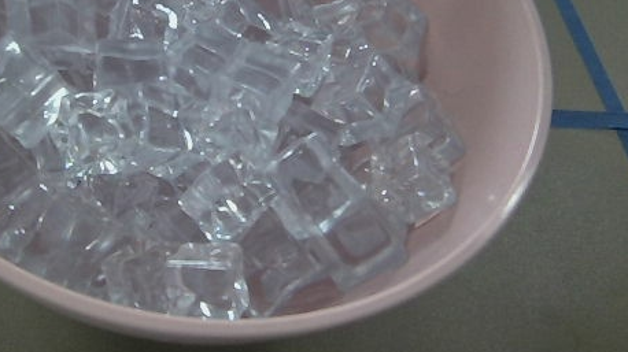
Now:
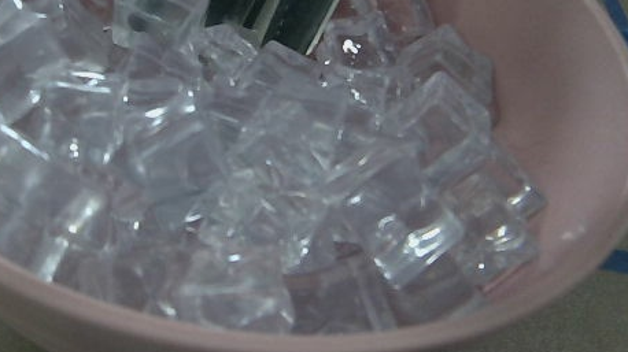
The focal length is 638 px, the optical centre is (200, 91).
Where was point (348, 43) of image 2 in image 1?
moved
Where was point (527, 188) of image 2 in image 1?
moved
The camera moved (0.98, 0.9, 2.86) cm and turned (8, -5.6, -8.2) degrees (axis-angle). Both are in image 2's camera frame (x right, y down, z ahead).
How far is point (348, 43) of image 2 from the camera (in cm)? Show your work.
In image 1: it moved, so can't triangulate
Estimated depth: about 22.4 cm
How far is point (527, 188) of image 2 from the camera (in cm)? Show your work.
In image 1: it moved, so can't triangulate
Estimated depth: about 17.3 cm
